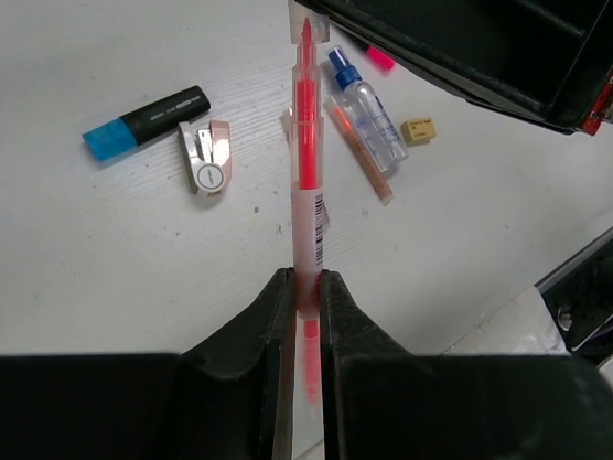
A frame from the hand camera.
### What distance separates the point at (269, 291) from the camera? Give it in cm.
Approximately 12.0 cm.

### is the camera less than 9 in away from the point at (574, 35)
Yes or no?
yes

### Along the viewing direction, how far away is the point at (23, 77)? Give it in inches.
It's about 13.7 in away.

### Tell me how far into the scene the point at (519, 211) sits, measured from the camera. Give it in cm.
It's 48.9 cm away.

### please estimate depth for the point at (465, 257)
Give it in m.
Looks like 0.454 m.

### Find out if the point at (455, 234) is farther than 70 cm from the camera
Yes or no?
no

